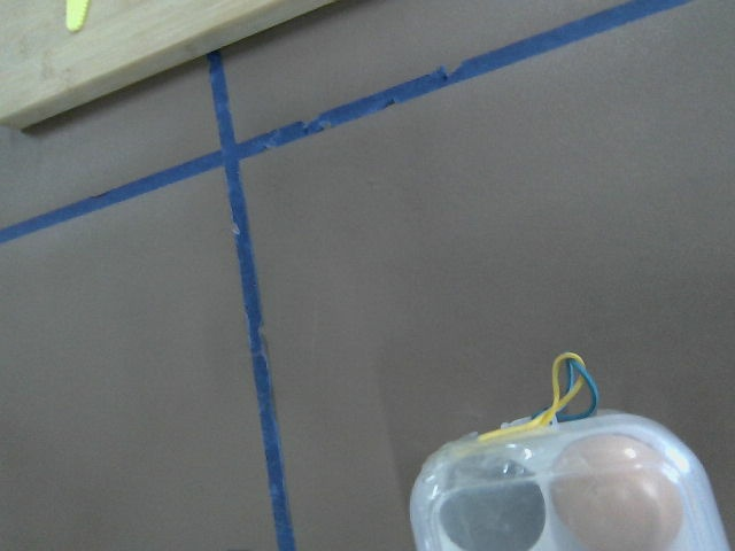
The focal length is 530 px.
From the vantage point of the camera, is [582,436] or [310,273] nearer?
[582,436]

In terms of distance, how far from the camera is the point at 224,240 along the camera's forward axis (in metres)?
0.307

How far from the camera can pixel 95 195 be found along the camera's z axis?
34.1 cm

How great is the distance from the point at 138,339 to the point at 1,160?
0.179 metres

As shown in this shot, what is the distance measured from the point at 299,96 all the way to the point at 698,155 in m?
0.203

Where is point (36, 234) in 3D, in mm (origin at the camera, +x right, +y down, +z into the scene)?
(-222, -26, 354)

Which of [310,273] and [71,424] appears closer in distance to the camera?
[310,273]

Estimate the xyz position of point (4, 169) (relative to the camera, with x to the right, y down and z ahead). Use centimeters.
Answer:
(-25.6, -7.3, 37.1)

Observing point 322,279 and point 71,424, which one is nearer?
point 322,279

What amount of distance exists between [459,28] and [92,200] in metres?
0.248

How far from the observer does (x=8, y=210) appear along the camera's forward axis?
1.198 feet

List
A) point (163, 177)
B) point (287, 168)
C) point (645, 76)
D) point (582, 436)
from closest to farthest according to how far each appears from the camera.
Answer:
point (582, 436) → point (645, 76) → point (287, 168) → point (163, 177)

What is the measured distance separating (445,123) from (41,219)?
27.3cm

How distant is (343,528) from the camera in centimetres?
26.6

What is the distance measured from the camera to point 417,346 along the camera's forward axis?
26.5cm

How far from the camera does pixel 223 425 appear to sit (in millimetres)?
294

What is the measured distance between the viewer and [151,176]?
0.329m

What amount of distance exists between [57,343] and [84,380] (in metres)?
0.032

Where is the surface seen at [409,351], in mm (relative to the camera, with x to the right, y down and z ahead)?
(20, 39, 266)

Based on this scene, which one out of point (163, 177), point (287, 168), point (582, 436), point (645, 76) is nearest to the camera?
point (582, 436)

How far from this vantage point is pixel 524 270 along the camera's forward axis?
253mm

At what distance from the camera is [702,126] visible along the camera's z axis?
0.235 metres

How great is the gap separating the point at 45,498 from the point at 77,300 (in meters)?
0.124
